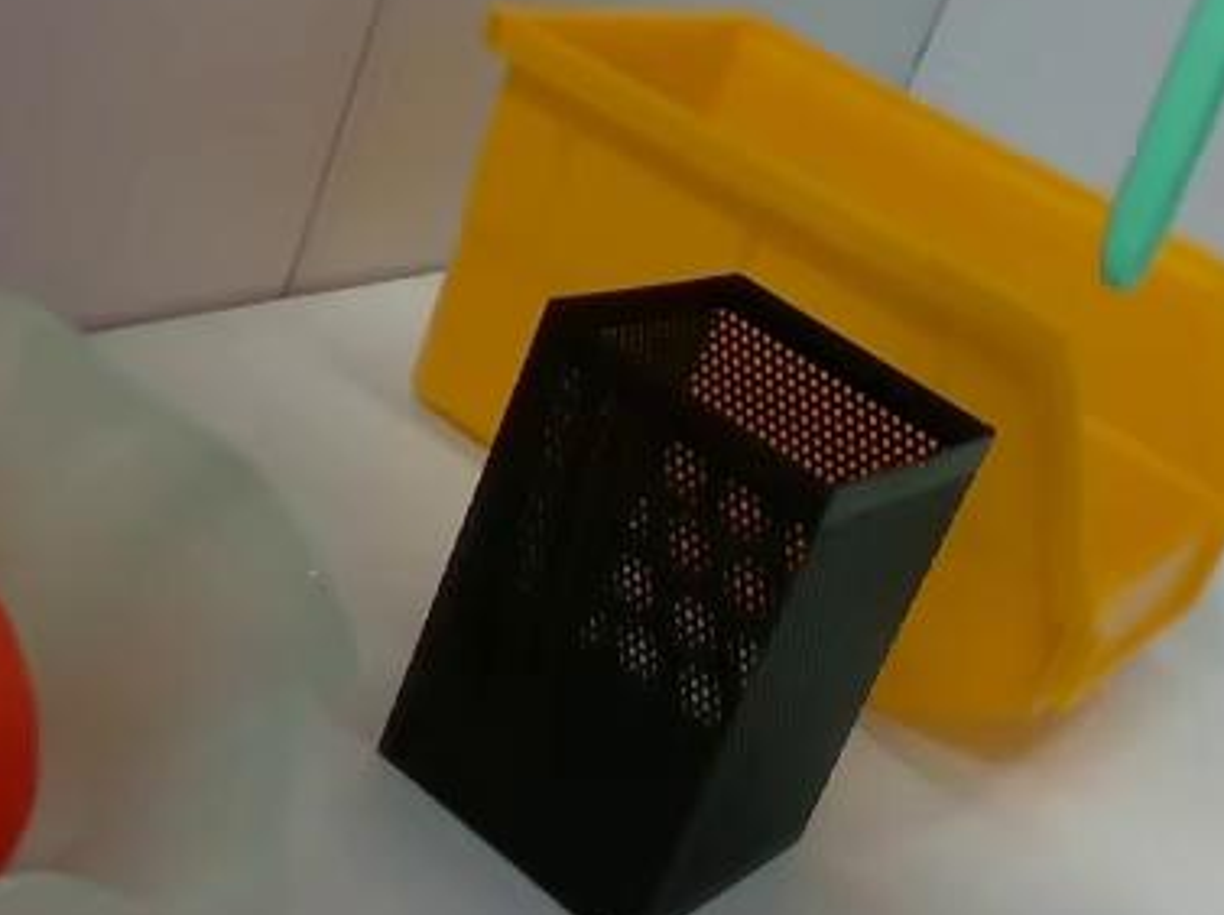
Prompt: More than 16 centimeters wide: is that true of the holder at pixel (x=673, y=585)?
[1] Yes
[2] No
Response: 2

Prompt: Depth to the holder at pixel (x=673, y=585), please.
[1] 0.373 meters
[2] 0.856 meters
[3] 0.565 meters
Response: 1

